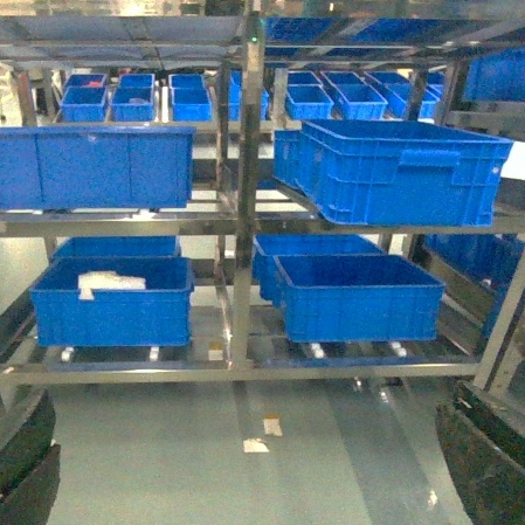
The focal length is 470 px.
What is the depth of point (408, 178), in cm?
86.9
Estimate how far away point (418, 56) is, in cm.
129.6
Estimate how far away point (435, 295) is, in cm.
126.6
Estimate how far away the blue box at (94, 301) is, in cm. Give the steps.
Real span ≈ 40.5 cm
Edges: (33, 301), (188, 301)
Apparent span = 188 - 33 = 155 px
Depth = focal length × real span / apparent span = 470 × 40.5 / 155 = 122.8 cm
